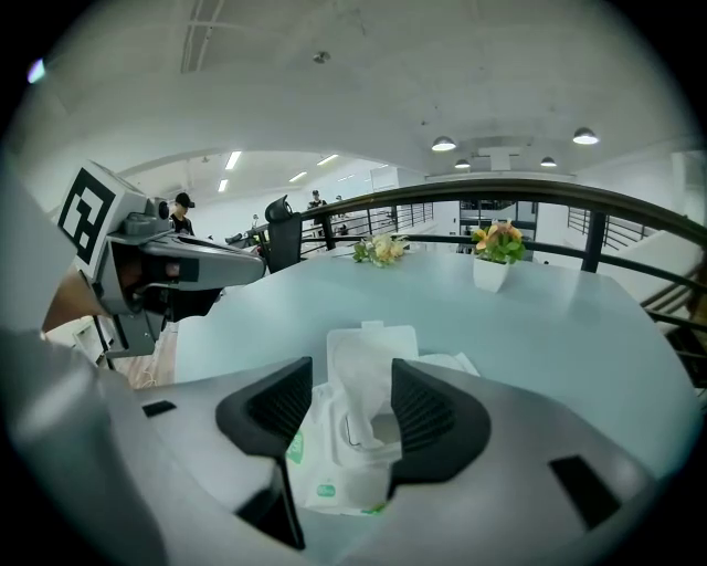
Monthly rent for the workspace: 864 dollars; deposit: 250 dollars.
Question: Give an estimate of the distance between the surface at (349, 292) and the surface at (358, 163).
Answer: approximately 214.2in

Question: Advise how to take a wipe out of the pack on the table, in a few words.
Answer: Pinch it and pull up gently.

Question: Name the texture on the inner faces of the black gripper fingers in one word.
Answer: Ridged

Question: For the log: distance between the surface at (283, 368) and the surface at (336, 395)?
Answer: approximately 2.8in

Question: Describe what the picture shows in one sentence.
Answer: A gripper with black fingers reaches toward an open pack of wipes on a pale round-edged table, with flowers and a dark railing behind it.

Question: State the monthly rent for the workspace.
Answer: 864 dollars

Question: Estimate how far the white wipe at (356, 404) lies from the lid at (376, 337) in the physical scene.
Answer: approximately 2.4in

